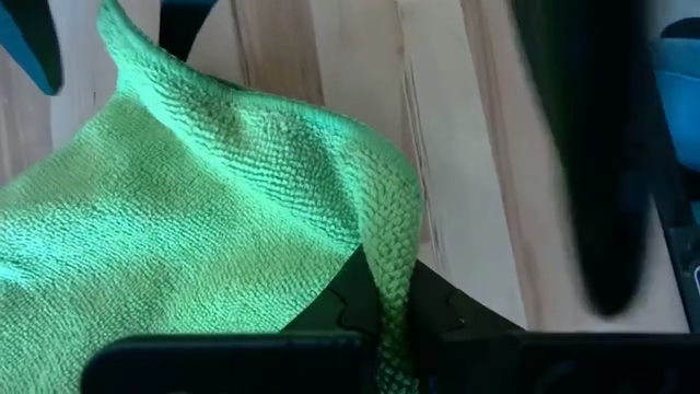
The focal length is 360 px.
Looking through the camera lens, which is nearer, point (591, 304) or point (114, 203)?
point (114, 203)

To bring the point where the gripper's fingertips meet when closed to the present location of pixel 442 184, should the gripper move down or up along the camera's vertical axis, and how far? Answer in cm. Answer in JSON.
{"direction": "up", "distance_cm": 2.7}

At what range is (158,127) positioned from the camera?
163mm

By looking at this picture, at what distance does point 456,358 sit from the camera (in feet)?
0.170

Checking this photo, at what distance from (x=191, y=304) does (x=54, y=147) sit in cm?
9.9

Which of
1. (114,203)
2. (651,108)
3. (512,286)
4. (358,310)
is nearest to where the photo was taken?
(358,310)

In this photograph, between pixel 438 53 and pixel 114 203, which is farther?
pixel 438 53

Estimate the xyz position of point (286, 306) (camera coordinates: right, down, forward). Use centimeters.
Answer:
(-2.8, 4.4, 14.6)

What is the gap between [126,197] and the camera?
0.152m

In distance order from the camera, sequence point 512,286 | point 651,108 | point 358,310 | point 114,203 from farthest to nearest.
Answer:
point 651,108
point 512,286
point 114,203
point 358,310

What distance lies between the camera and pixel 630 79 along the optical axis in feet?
0.697

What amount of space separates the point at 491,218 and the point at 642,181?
98 mm

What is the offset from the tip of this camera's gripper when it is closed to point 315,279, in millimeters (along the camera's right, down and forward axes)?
(-25, 13, 35)

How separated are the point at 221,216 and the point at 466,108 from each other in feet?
0.456

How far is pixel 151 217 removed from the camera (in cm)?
15.3

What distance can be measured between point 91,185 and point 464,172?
17.7 cm

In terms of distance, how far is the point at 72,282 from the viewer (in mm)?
152

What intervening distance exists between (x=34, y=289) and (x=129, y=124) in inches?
3.21

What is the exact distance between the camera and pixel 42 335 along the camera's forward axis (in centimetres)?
14.8

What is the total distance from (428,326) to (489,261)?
0.134 m

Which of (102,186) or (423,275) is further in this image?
(102,186)

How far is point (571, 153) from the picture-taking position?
200 mm

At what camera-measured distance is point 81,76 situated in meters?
0.169

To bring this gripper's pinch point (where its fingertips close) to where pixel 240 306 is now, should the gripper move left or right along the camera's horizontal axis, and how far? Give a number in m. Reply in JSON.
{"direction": "left", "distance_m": 0.058}

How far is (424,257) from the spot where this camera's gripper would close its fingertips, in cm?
7.6

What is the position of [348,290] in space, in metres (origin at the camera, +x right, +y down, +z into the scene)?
(-0.001, 0.019, 0.073)

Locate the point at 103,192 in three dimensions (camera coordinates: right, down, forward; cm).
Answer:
(-10.8, -0.3, 15.2)
